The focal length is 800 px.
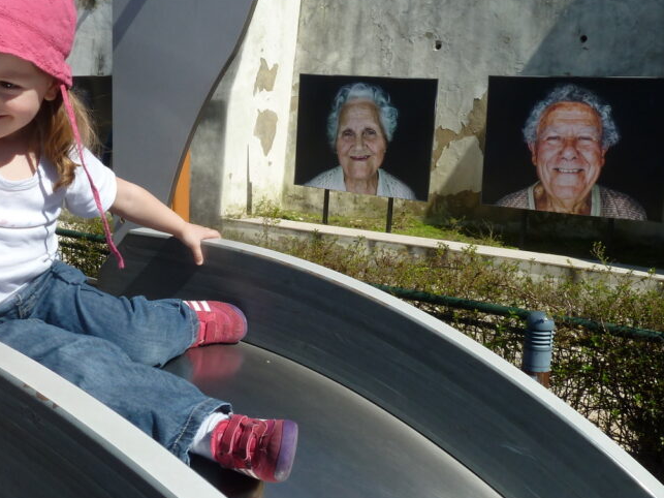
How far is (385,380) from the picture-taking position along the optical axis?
1.75 metres

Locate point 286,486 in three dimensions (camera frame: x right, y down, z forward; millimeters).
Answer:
(-78, 401, 1354)

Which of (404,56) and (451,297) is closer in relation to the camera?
(451,297)

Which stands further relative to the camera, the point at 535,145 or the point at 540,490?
the point at 535,145

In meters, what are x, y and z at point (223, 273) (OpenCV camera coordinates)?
(-0.27, 0.06, 1.95)

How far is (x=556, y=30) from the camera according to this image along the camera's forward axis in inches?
300

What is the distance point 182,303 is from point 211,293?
0.19m

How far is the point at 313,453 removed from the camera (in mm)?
1483

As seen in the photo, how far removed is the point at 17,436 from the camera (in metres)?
1.04

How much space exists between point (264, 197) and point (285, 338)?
279 inches

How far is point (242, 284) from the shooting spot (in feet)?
6.35

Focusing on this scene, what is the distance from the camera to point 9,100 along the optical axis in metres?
1.40

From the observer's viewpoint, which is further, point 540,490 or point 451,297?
point 451,297

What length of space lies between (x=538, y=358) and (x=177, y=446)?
6.42 ft

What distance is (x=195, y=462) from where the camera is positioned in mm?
1329

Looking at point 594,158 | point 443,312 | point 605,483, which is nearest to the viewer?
point 605,483

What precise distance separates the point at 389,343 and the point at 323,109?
686 centimetres

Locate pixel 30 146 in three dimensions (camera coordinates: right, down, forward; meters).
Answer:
(-0.63, -0.21, 1.62)

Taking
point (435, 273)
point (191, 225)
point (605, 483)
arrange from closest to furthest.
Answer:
point (605, 483) < point (191, 225) < point (435, 273)

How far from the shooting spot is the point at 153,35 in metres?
2.09

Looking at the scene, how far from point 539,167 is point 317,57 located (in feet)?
9.32

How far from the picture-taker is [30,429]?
1.02 meters

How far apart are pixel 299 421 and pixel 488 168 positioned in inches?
251
